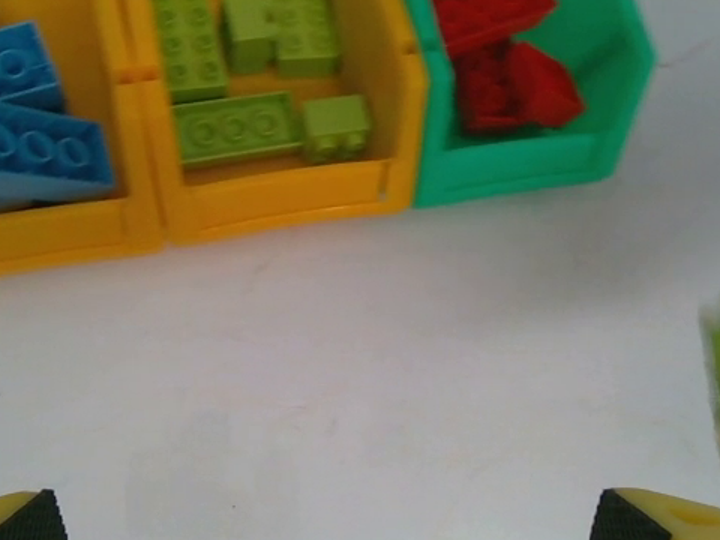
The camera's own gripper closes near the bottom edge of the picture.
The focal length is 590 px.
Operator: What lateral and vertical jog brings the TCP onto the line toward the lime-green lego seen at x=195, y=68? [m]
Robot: You'd go 0.063 m to the left and 0.049 m up.
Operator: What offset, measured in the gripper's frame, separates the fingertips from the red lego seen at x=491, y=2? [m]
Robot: Looks like 0.087 m to the right, 0.080 m up and 0.270 m forward.
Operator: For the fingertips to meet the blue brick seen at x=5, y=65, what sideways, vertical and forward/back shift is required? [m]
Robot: To get to the blue brick seen at x=5, y=65: 0.138 m to the left, 0.054 m up and 0.203 m forward.
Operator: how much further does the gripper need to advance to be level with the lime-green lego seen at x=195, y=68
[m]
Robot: Around 0.248 m forward.
